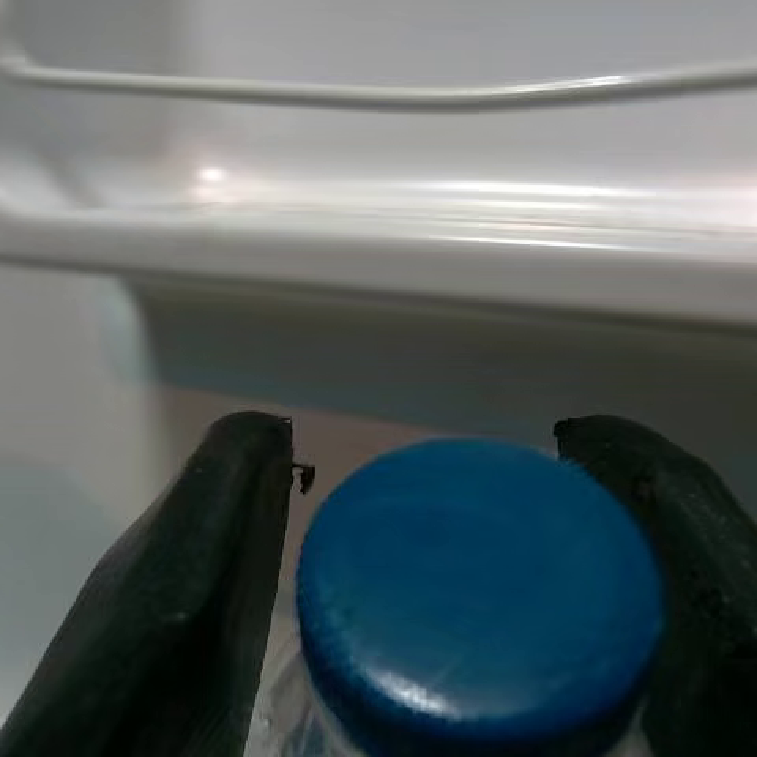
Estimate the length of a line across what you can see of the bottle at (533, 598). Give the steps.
Physical size ≈ 3.6 cm
Endpoints: (297, 598), (663, 598)
Size in the image = 663 - 297 = 366 px
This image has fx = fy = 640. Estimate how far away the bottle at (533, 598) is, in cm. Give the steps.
Distance = focal length · physical size / size in the image = 640 · 3.6 / 366 = 6.3 cm
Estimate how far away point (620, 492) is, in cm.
7.4
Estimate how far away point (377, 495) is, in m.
0.07
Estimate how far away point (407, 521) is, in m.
0.07
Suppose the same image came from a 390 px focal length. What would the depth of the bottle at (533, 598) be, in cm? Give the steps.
Distance = focal length · physical size / size in the image = 390 · 3.6 / 366 = 3.8 cm
